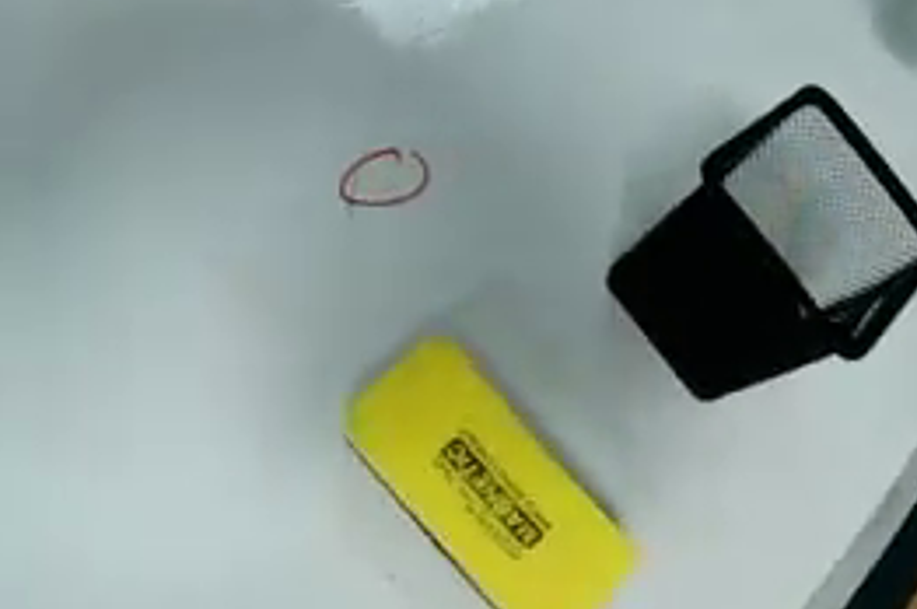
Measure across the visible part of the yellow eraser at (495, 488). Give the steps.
Actual size ≈ 5.1 cm
Endpoints: (435, 542), (545, 445)
Size in pixels = √((545 - 435)² + (542 - 445)²) = 147 px
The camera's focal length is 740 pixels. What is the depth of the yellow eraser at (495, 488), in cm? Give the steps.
Depth = focal length × actual size / size in pixels = 740 × 5.1 / 147 = 25.7 cm
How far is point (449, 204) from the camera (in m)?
0.298
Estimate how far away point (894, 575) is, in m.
0.311
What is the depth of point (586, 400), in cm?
29.2
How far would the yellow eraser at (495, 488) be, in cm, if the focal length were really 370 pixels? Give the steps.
Depth = focal length × actual size / size in pixels = 370 × 5.1 / 147 = 12.8 cm
